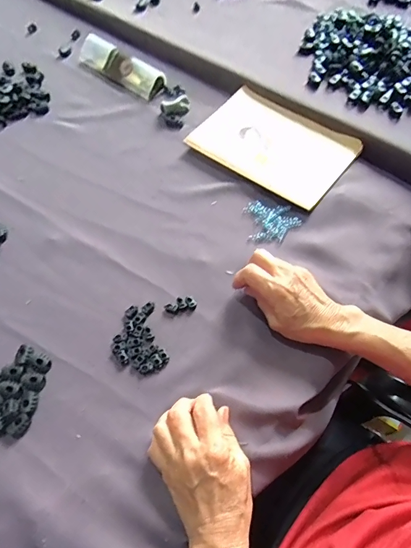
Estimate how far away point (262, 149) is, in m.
0.512
